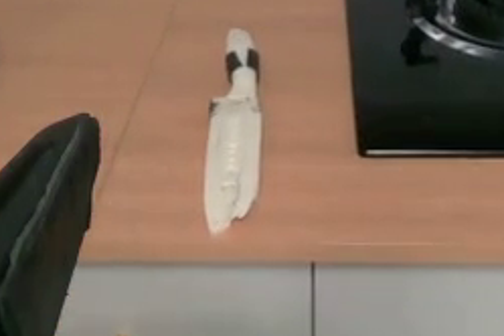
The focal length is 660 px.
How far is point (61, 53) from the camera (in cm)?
65.5
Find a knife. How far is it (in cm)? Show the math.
Pixel: (235, 108)
Edge pixels: (210, 130), (260, 133)
Size in pixels = √((260 - 210)² + (133 - 130)²) = 50 px
Actual size ≈ 4.1 cm
Distance = focal length · actual size / size in pixels = 660 · 4.1 / 50 = 54.1 cm
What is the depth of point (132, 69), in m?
0.631
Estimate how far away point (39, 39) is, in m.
0.676
